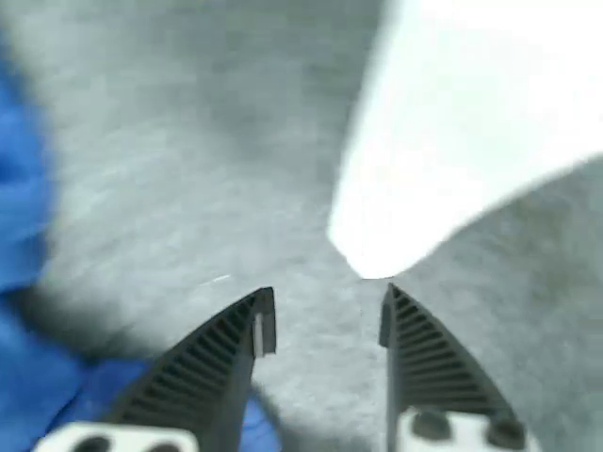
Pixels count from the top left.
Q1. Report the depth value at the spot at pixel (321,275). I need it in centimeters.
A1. Depth: 18.2 cm.

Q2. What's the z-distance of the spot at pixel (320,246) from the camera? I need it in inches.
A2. That's 7.0 in.

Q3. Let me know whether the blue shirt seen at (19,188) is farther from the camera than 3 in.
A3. yes

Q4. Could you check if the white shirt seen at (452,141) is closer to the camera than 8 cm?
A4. no

